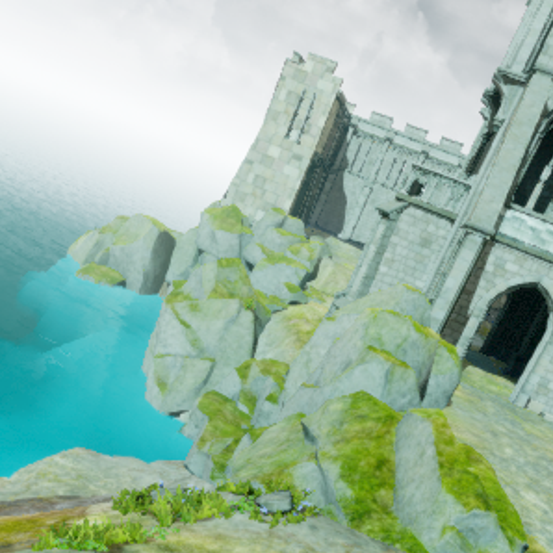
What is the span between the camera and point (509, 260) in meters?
24.4

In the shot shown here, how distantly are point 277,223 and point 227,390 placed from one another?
23.2 metres

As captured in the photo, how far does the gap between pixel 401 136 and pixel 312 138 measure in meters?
14.6

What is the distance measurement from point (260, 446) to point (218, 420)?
340 inches

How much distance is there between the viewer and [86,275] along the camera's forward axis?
45.7 m

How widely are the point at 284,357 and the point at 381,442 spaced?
58.2 feet

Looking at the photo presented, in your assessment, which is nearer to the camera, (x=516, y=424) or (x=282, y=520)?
(x=282, y=520)

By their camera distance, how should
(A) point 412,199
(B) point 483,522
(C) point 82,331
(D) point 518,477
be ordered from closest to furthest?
(B) point 483,522, (D) point 518,477, (A) point 412,199, (C) point 82,331

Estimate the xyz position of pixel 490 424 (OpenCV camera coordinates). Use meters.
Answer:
(7.18, 5.07, 19.93)

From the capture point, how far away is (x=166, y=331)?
1183 inches

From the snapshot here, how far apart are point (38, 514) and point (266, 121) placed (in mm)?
43281

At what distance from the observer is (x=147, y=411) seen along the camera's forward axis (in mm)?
28671

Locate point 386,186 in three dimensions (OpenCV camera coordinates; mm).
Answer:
(10784, -8464, 61446)

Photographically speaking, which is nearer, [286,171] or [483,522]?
[483,522]

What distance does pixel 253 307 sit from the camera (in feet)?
102

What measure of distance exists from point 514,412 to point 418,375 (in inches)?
339

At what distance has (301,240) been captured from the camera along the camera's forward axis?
1900 inches

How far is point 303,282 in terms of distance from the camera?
45317 millimetres

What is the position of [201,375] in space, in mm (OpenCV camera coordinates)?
(-3800, 5082, 29112)

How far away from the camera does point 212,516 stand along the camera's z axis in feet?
30.5

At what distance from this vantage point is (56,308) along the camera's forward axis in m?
42.9

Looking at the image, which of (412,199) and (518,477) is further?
(412,199)

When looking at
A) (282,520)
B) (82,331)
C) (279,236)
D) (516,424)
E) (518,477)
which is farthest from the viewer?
(279,236)
